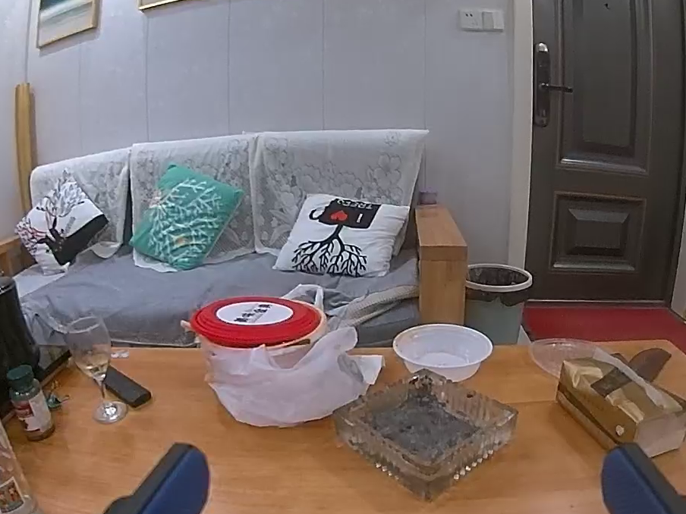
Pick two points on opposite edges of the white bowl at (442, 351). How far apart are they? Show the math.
True size ≈ 14.0 cm
Opposite edges: (394, 339), (485, 360)
Size in the image = √((485 − 394)² + (360 − 339)²) = 93 px
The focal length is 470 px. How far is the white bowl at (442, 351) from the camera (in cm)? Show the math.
Distance = focal length × true size ÷ size in the image = 470 × 14.0 ÷ 93 = 70.8 cm
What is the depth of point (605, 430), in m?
0.489
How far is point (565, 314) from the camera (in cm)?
211.4
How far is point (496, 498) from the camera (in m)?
0.430
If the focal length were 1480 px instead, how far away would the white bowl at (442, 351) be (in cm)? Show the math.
Distance = focal length × true size ÷ size in the image = 1480 × 14.0 ÷ 93 = 222.8 cm
